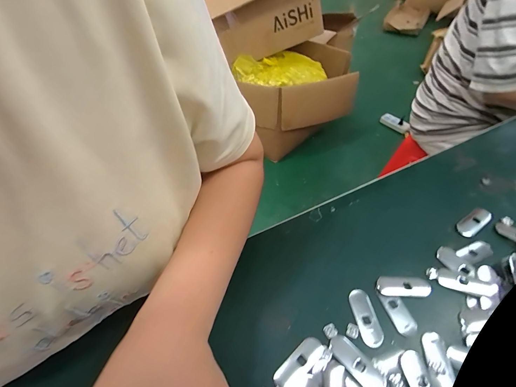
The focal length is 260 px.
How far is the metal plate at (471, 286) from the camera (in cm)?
26.7
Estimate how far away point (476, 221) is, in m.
0.316
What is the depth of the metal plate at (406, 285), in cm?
27.0
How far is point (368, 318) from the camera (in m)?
0.252
